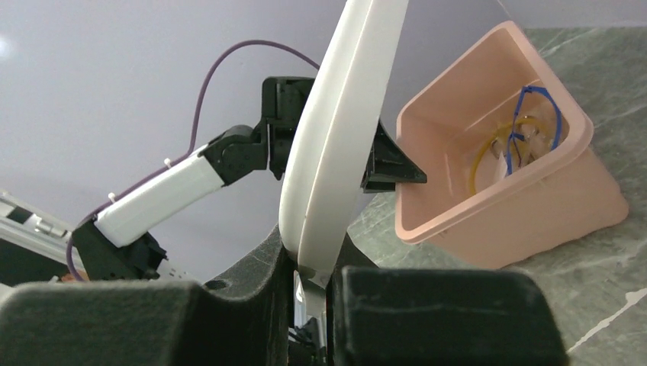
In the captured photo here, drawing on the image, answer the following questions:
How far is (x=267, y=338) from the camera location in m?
0.065

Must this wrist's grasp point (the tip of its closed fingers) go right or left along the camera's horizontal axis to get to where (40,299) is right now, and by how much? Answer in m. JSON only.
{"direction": "left", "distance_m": 0.023}

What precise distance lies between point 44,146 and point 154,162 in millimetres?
216

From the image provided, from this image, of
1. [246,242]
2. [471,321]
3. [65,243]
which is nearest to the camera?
[471,321]

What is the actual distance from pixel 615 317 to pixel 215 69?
27.56 inches

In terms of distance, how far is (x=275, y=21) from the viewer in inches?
25.41

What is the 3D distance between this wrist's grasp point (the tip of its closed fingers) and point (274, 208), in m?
0.672

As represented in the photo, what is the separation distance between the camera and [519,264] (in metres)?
0.402

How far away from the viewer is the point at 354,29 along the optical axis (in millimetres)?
89

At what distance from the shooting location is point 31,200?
2.390 ft

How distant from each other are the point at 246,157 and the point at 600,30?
22.18 inches

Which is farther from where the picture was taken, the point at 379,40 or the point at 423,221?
the point at 423,221

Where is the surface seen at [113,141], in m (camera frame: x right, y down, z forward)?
(-0.460, -0.085, 0.699)

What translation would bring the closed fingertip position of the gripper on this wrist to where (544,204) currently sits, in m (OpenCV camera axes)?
(0.217, 0.004, 0.174)

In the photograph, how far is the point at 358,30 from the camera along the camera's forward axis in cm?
8.8

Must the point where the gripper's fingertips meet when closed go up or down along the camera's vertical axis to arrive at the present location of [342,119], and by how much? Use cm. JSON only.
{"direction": "up", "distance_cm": 3.5}

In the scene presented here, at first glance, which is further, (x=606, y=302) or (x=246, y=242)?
(x=246, y=242)

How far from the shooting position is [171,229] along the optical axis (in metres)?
0.795

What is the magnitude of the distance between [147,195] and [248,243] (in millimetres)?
427

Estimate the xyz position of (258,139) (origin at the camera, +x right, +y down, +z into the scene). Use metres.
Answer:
(-0.094, -0.056, 0.438)

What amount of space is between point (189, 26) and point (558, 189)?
0.657 m

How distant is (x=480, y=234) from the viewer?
36.1 centimetres

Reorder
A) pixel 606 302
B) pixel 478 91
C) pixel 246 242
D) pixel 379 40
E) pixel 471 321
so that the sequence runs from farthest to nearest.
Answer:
pixel 246 242 > pixel 478 91 > pixel 606 302 > pixel 379 40 > pixel 471 321

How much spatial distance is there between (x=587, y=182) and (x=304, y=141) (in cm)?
32.4

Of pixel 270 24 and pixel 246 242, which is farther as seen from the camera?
pixel 246 242

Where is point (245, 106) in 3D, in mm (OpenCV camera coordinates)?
(-179, -159, 703)

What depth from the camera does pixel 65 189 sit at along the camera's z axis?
728mm
